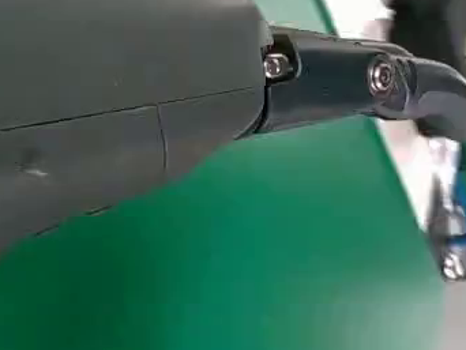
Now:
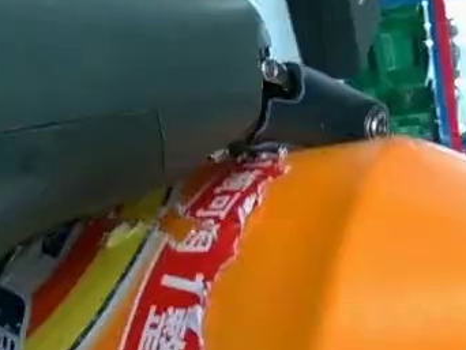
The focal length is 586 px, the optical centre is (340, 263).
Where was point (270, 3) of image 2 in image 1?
hidden
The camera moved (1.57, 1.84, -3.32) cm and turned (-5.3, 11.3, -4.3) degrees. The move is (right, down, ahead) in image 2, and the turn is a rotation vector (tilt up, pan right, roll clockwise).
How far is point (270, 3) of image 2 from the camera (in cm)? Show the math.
Match in image 1: hidden, so can't triangulate
Depth ≈ 82.3 cm
